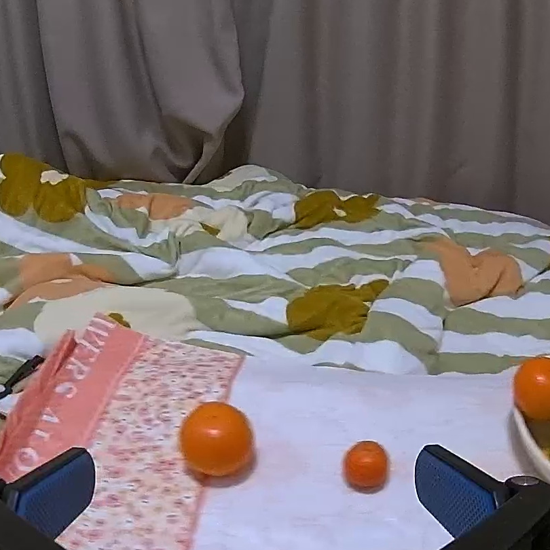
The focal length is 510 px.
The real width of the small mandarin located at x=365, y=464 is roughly 0.036 m.
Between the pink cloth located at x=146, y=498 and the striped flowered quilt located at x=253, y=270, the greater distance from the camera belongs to the striped flowered quilt.
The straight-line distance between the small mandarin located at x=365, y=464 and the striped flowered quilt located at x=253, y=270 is 0.661 m.
